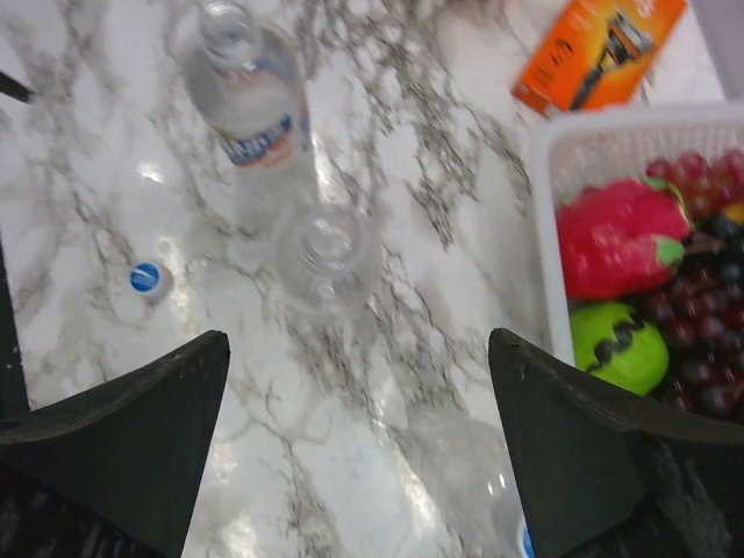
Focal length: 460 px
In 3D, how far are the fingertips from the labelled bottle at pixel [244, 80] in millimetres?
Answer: 175
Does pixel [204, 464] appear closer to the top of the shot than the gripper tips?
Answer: no
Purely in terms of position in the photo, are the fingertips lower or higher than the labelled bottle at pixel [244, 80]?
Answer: lower
